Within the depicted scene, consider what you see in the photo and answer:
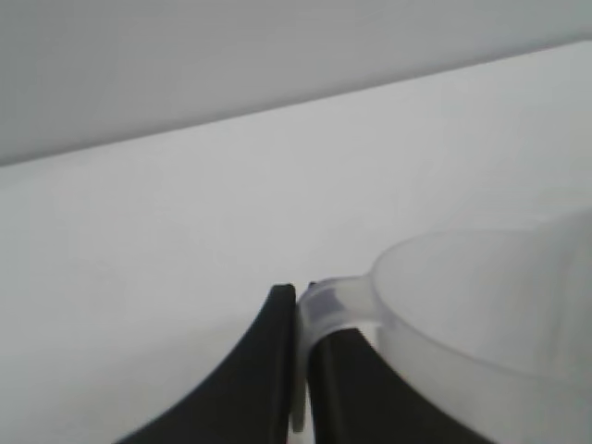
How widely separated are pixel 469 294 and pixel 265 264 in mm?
106

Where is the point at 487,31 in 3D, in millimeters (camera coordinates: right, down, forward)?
(164, -157, 427)

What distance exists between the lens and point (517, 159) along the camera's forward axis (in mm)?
324

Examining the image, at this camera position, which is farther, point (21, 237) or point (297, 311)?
point (21, 237)

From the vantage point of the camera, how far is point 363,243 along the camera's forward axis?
0.872 feet

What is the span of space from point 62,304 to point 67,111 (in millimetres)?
166

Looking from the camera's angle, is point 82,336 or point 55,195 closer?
point 82,336

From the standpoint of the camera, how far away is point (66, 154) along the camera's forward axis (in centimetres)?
33.9

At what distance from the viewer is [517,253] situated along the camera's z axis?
0.259 meters

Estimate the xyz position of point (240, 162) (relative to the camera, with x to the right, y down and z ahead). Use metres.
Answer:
(-0.042, -0.032, 0.329)

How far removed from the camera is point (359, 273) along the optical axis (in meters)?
0.250

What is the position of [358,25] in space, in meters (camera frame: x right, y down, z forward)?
(0.045, -0.147, 0.383)

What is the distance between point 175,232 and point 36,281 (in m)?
0.073

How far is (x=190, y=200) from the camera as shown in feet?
0.976

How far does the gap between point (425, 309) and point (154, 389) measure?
130 millimetres

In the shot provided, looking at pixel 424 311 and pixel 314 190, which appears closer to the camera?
pixel 424 311

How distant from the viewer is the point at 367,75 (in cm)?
41.4

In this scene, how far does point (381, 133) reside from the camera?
353 millimetres

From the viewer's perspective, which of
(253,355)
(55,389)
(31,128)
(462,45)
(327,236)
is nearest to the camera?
(253,355)

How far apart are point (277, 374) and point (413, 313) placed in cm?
16.6

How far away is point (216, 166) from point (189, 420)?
0.882ft

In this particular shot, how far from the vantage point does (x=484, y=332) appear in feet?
0.738

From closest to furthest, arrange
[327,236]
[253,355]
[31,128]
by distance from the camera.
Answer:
[253,355]
[327,236]
[31,128]
